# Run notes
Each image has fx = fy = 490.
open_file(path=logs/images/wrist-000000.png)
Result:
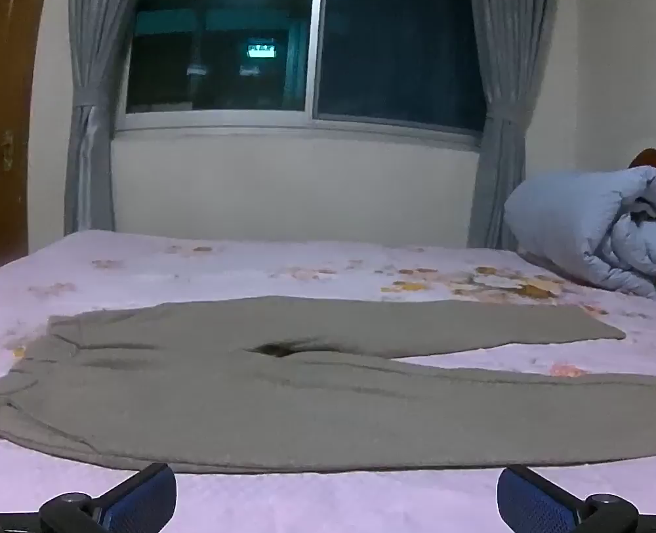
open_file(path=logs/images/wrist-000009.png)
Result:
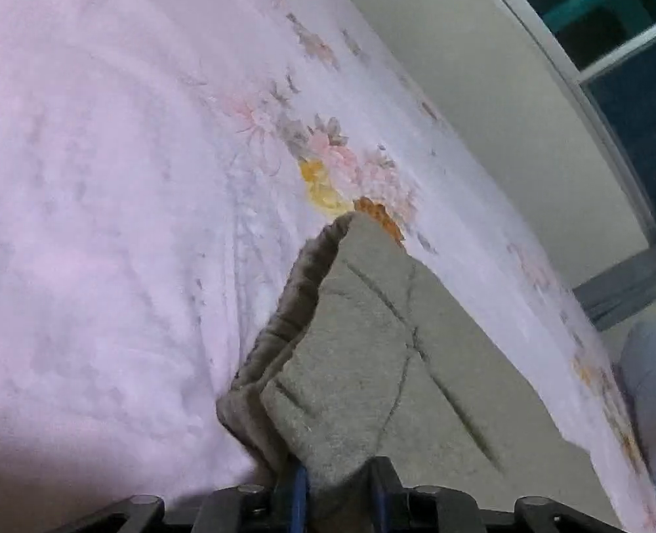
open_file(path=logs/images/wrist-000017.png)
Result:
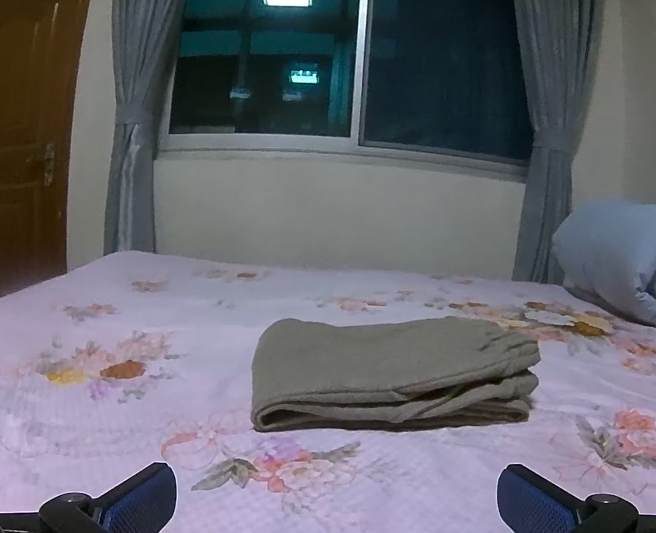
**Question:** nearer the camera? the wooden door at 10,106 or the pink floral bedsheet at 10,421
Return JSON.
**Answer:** {"estimate": "pink floral bedsheet"}

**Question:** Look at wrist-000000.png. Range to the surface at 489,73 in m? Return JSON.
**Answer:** {"estimate_m": 1.91}

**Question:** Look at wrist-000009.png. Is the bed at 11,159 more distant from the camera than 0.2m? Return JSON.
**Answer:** {"estimate": false}

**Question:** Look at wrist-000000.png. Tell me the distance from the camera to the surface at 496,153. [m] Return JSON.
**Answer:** {"estimate_m": 1.95}

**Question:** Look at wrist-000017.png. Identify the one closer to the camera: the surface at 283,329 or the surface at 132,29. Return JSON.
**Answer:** {"estimate": "surface at 283,329"}

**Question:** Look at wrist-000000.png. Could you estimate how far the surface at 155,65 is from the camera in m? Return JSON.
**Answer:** {"estimate_m": 1.93}

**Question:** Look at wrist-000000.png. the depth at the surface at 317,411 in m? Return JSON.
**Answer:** {"estimate_m": 0.41}

